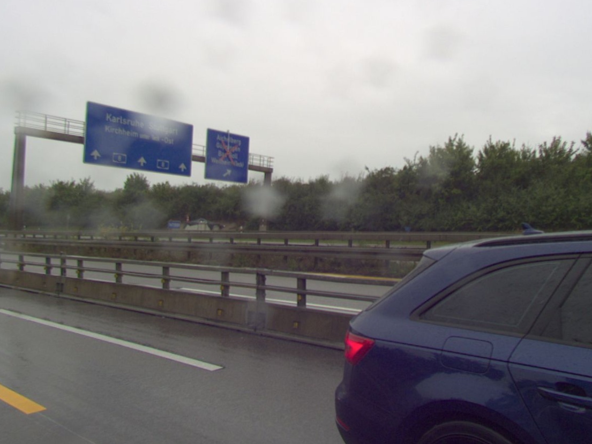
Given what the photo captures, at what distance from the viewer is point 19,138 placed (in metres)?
35.1

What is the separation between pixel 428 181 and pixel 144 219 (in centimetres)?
3798

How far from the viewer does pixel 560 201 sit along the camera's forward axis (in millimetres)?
35434

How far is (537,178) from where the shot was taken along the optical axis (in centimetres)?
3721

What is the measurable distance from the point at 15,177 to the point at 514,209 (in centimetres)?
3358

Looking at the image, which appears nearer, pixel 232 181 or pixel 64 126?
pixel 64 126

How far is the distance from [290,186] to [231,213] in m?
7.91

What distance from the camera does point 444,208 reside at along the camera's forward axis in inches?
1620

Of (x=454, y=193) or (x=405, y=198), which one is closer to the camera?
(x=454, y=193)

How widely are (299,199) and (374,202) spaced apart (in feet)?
33.1

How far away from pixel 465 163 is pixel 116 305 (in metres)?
36.0

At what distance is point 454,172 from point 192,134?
70.8 feet

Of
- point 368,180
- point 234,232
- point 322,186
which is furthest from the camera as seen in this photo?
point 234,232

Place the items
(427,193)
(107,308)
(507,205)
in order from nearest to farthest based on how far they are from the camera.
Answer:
(107,308)
(507,205)
(427,193)

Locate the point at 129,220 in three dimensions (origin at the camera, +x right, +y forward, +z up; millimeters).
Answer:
(-21522, 70170, 159)

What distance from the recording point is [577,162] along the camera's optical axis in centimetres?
3676

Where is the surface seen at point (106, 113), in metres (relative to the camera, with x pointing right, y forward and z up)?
(-13.63, 39.01, 7.62)

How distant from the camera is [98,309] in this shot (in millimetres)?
9990

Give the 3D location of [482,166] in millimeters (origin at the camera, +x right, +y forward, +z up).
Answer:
(14143, 39946, 4102)

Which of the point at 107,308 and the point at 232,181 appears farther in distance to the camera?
the point at 232,181

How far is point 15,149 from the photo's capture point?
35432mm

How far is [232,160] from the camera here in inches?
1892

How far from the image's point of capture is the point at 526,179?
37.6 meters
